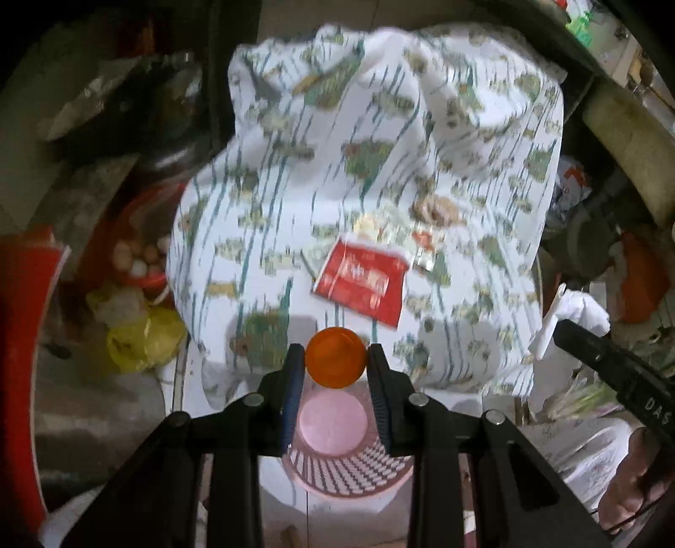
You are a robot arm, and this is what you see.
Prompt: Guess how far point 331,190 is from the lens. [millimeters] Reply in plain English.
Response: In this image, the depth of point 331,190 is roughly 362 mm.

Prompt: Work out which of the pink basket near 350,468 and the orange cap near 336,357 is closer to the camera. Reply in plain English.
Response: Of the two, the pink basket near 350,468 and the orange cap near 336,357, the one nearest the camera is the orange cap.

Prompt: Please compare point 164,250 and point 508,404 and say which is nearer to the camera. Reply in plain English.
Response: In this photo, of point 164,250 and point 508,404, the one closer to the camera is point 164,250.

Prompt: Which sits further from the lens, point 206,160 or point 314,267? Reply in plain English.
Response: Depth comparison of point 314,267 and point 206,160: the farther is point 206,160.

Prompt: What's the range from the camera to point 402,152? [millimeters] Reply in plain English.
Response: Point 402,152 has a depth from the camera of 317 mm.

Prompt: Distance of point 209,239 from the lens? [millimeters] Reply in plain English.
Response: The depth of point 209,239 is 302 mm.

